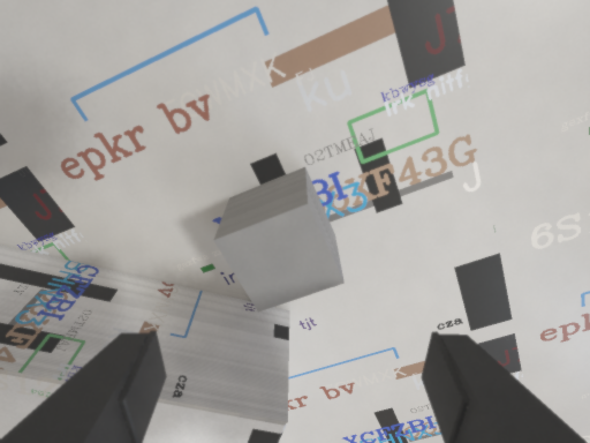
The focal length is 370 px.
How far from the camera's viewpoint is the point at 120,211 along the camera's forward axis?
0.140 metres

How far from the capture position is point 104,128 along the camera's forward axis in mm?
125

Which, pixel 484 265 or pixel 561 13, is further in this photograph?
pixel 484 265

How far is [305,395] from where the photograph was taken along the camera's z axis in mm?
190

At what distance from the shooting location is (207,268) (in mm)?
153

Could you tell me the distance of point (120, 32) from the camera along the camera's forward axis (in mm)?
112

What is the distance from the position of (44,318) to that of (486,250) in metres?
0.164

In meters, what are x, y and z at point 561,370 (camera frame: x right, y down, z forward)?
(0.131, 0.073, 0.182)

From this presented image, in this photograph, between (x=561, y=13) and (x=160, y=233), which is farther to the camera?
(x=160, y=233)

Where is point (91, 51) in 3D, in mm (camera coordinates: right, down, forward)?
(-63, -52, 114)

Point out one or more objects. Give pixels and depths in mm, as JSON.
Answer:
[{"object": "box", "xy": [194, 329], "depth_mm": 138}, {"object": "block", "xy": [280, 241], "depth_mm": 111}]

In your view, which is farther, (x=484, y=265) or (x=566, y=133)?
(x=484, y=265)

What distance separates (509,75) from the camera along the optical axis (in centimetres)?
11.7

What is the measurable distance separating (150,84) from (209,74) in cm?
1.9

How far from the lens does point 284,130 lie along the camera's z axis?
12.6 cm

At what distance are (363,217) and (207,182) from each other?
0.060 m

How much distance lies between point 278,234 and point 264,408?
2.25 inches

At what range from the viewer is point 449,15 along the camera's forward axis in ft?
0.359
